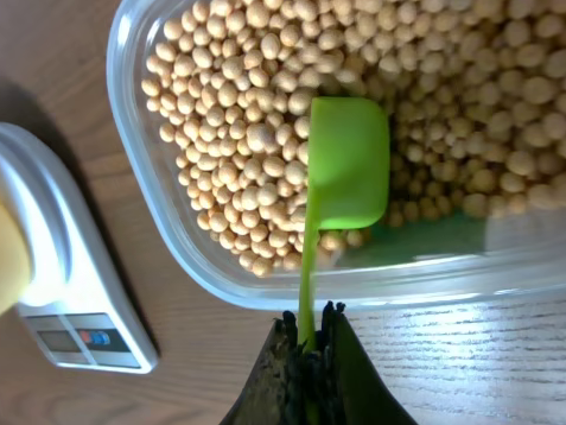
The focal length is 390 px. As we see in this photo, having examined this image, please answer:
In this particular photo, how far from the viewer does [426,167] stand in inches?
4.85

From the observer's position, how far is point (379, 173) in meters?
0.12

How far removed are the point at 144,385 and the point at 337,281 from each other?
11.53 inches

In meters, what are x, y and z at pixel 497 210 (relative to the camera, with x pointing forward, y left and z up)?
(0.114, -0.066, 0.001)

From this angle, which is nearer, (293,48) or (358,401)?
(358,401)

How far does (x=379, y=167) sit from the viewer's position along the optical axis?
0.376ft

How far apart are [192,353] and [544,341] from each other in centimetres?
22.9

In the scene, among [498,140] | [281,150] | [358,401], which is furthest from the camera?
[281,150]

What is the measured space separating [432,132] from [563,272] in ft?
0.17

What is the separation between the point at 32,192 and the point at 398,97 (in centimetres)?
25.1

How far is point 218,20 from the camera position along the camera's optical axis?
125 millimetres

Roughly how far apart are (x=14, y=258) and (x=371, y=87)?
0.896ft

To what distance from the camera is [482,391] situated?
0.18 meters

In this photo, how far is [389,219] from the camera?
13.3cm

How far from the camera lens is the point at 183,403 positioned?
1.060 ft

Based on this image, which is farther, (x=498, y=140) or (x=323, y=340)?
(x=498, y=140)

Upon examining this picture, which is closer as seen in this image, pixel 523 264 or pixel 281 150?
pixel 523 264

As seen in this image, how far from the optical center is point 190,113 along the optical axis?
141mm

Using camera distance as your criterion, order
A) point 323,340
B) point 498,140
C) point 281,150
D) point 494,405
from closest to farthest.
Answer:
point 323,340
point 498,140
point 281,150
point 494,405

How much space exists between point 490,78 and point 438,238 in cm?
4.8

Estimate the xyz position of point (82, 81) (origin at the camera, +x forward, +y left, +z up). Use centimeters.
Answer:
(25.6, 13.1, 8.6)

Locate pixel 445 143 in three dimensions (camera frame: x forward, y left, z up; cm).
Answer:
(11.6, -5.0, 2.1)

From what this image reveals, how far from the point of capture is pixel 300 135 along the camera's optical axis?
12.8 centimetres
